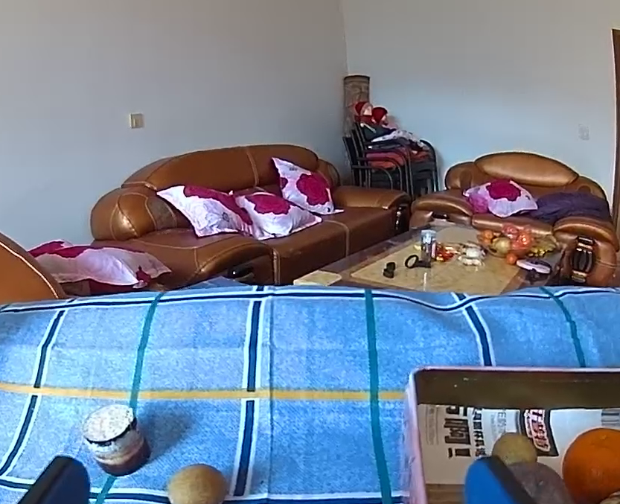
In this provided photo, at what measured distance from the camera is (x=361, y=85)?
4.40 metres

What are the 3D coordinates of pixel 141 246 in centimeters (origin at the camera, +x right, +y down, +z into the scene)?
(-76.9, -3.9, 200.2)

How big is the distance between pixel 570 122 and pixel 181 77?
3189 mm

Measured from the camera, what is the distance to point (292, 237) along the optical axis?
2.42 metres

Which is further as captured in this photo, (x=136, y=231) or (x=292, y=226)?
(x=292, y=226)

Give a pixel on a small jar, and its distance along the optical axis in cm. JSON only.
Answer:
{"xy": [115, 440], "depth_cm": 21.7}

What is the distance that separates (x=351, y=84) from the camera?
4.44 m

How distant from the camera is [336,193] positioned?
3503 millimetres

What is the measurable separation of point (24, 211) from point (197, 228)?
36.51 inches

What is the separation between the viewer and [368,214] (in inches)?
123.30

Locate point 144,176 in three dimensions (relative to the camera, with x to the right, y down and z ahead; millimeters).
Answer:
(-928, -453, 2468)

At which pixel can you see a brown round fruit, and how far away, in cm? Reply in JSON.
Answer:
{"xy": [197, 488], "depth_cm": 19.6}

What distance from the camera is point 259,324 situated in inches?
12.12

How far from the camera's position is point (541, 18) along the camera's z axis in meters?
3.38

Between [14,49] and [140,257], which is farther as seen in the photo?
[14,49]

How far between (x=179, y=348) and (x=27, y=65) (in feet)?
7.76

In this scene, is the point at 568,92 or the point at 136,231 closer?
the point at 136,231

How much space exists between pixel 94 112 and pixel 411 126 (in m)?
2.94

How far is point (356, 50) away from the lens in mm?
4341
